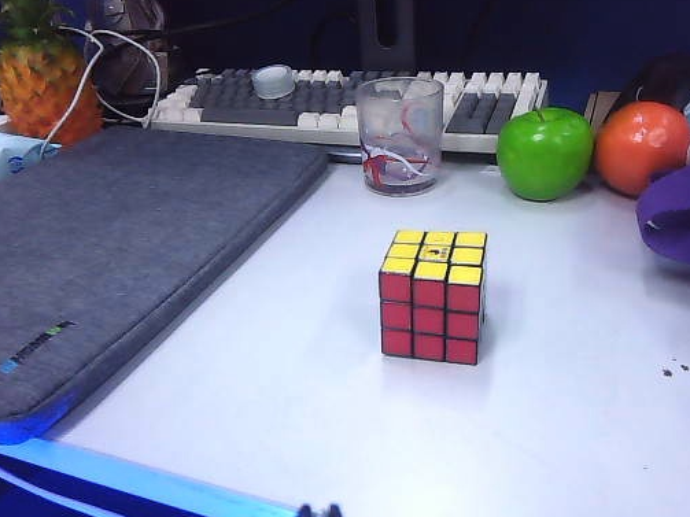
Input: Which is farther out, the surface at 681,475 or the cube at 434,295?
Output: cube at 434,295
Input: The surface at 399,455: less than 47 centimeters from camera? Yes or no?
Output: yes
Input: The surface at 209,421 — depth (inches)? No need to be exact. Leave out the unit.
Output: 13
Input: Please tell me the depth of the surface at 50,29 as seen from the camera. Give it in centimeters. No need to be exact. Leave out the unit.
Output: 69
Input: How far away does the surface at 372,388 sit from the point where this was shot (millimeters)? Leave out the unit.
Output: 347
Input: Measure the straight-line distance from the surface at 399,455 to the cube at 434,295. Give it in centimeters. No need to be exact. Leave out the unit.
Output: 9
